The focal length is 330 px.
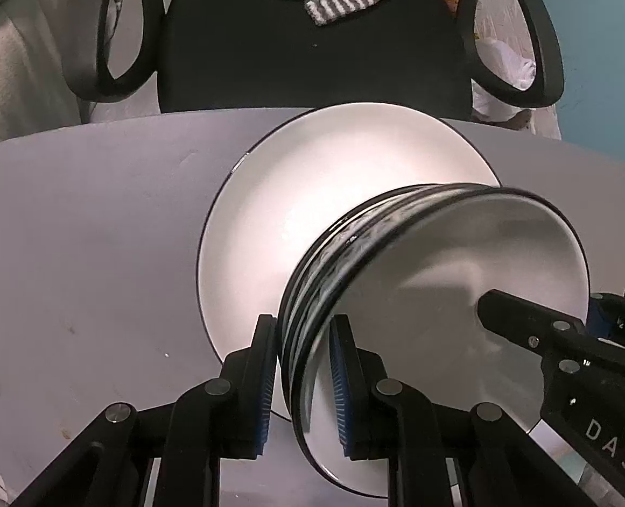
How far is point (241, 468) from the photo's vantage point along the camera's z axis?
20.8 centimetres

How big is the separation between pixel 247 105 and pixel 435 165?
30.9 cm

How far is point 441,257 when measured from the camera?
129 millimetres

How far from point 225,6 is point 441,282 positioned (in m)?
0.460

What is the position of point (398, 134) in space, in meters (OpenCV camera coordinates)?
(0.045, -0.060, 0.158)

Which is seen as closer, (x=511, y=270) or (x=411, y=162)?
(x=511, y=270)

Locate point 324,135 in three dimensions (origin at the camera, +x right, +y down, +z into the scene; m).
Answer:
(0.006, -0.056, 0.152)

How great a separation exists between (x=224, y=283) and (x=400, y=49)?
43.8cm

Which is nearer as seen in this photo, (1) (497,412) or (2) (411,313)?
(1) (497,412)

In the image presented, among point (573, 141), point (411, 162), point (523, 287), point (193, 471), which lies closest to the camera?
point (193, 471)

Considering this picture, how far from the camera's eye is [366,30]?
15.62 inches

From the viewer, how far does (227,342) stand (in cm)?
15.5

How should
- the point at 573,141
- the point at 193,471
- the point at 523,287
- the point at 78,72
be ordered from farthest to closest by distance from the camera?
the point at 573,141, the point at 78,72, the point at 523,287, the point at 193,471

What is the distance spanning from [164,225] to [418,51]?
1.451 feet

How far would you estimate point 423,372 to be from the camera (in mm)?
140

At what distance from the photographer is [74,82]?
8.73 inches

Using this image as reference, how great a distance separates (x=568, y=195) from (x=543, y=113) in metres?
0.510

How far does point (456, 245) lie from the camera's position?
126 mm

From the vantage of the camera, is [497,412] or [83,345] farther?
[83,345]

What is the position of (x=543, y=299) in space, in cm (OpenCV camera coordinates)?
(9.9, 2.1, 11.5)

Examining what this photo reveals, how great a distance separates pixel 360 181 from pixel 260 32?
354 mm

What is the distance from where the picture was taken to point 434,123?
0.154m

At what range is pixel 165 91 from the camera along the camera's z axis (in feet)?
1.215
